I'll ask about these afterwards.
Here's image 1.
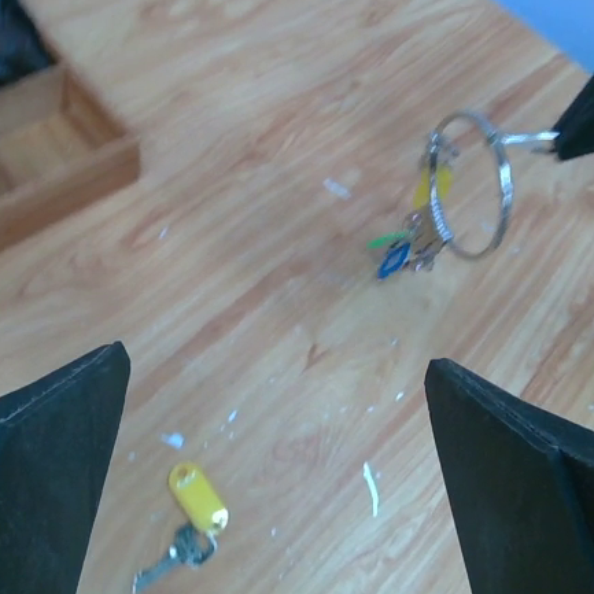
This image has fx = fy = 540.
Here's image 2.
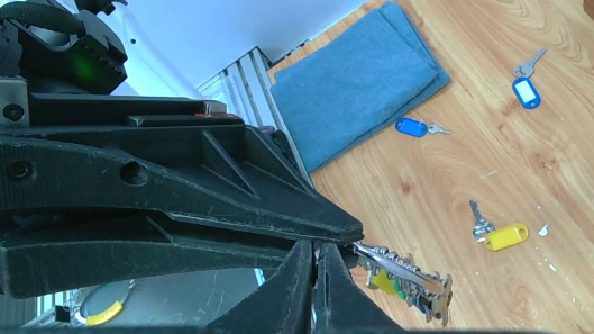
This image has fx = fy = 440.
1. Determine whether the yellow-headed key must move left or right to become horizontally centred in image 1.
right
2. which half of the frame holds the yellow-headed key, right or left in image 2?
right
